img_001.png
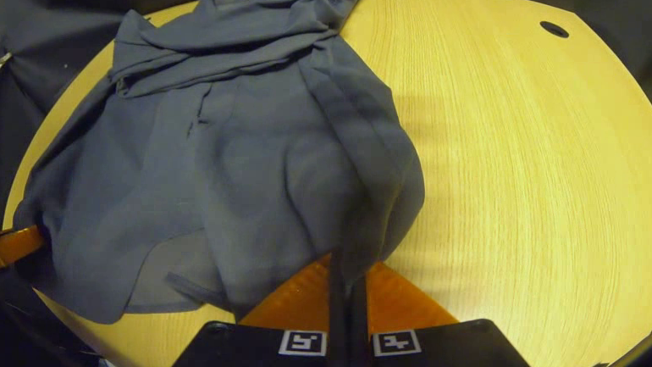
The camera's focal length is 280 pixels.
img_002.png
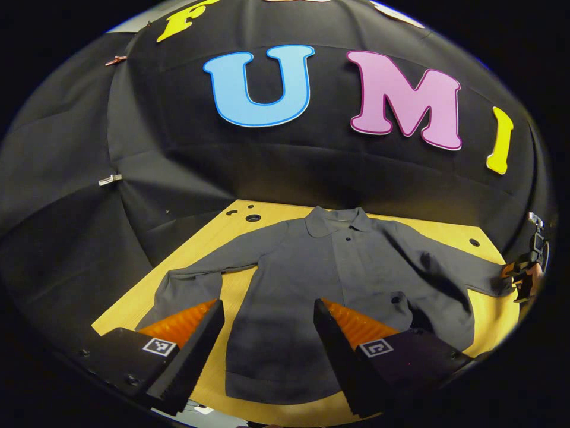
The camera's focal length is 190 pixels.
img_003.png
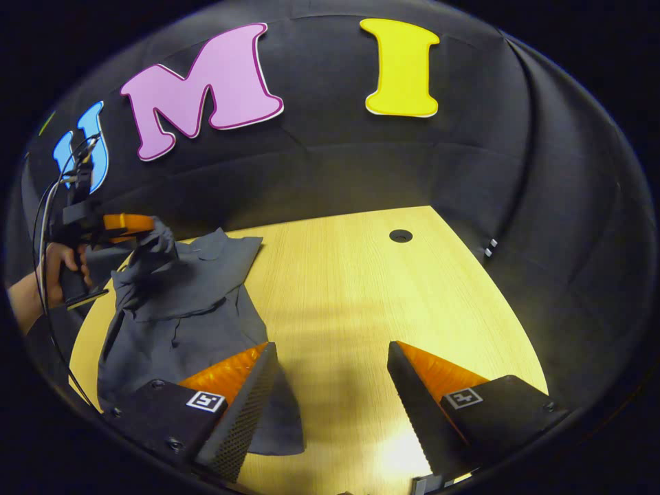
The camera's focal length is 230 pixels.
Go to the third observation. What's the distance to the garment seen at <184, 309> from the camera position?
36 cm

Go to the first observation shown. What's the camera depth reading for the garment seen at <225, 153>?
20 cm

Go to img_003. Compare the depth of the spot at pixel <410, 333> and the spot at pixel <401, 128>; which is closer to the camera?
the spot at pixel <410, 333>

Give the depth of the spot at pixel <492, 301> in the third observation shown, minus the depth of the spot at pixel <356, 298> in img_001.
21 cm

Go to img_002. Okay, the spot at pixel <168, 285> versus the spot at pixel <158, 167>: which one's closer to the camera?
the spot at pixel <168, 285>

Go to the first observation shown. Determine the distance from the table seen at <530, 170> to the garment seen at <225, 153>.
25 cm

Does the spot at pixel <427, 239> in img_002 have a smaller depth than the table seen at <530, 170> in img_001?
nope

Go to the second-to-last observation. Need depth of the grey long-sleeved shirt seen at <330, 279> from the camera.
37 cm

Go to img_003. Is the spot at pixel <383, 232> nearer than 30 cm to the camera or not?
nope

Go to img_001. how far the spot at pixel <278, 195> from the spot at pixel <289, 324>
11 cm

